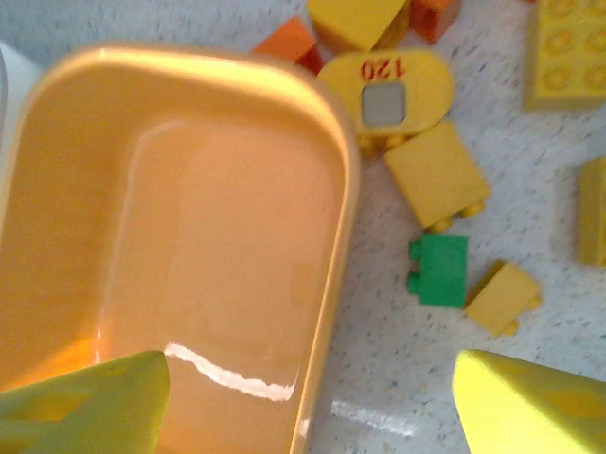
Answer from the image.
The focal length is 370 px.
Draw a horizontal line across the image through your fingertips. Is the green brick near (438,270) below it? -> no
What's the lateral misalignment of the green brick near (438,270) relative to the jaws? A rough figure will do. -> right by 6 cm
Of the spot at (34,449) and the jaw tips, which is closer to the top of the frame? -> the jaw tips
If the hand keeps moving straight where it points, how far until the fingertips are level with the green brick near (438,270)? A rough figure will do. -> 7 cm
